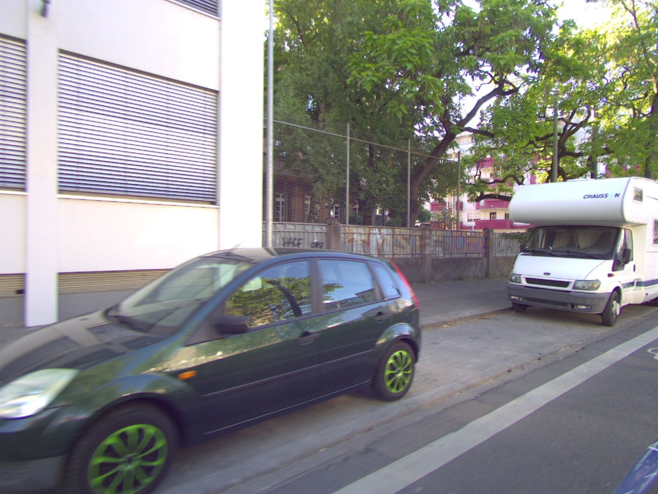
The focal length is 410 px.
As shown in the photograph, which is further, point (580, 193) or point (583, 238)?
point (583, 238)

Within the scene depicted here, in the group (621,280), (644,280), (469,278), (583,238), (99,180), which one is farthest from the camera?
(469,278)

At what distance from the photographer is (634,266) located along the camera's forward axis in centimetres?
841

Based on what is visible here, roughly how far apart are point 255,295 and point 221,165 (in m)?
4.85

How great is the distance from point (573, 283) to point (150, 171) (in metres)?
8.16

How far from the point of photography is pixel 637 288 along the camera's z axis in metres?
8.67

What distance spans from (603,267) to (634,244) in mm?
1670

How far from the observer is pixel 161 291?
136 inches

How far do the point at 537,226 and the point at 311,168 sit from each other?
656 centimetres

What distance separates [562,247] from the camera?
8716 mm

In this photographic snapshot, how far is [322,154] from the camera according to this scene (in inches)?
456

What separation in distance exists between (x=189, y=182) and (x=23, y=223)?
9.13ft

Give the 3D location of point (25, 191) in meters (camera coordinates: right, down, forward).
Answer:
(-4.69, -0.83, 6.38)

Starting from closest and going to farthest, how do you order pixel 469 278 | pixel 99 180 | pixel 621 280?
pixel 99 180
pixel 621 280
pixel 469 278

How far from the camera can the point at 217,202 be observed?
854cm

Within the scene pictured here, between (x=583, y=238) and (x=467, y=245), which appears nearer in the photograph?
(x=583, y=238)

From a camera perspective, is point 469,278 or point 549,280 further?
point 469,278

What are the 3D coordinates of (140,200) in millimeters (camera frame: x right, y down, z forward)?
(-3407, -803, 7457)

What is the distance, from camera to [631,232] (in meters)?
8.76

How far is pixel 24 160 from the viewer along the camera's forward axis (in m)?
6.45

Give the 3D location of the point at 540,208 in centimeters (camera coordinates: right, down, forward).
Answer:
(452, -80, 883)

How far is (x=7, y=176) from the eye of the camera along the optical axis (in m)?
6.37

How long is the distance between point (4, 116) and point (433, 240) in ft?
36.4
